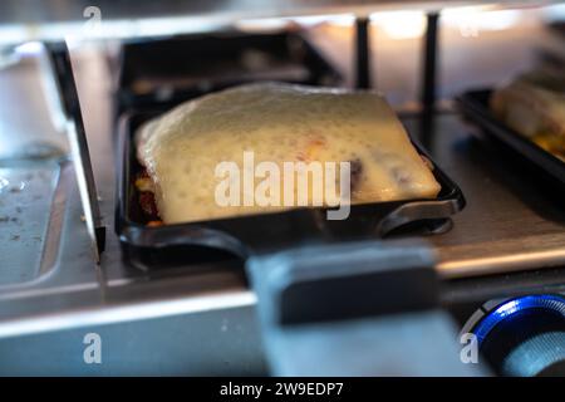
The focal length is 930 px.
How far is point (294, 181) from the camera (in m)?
0.283
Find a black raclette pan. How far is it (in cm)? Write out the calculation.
Position in the image: (259, 225)
Endpoints: (116, 220), (450, 220)
Apparent span = 450 - 116 = 334 px
Real span ≈ 9.5 cm
Distance from the camera = focal length · real span / apparent span = 930 · 9.5 / 334 = 26.5 cm
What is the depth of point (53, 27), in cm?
24.0
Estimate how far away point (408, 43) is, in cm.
51.3
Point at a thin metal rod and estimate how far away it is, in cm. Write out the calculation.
Position in the image: (430, 62)
Endpoints: (427, 108), (433, 13)
Apparent span = √((433 - 427)² + (108 - 13)²) = 95 px
Real span ≈ 4.0 cm
Distance from the camera = focal length · real span / apparent span = 930 · 4.0 / 95 = 39.2 cm
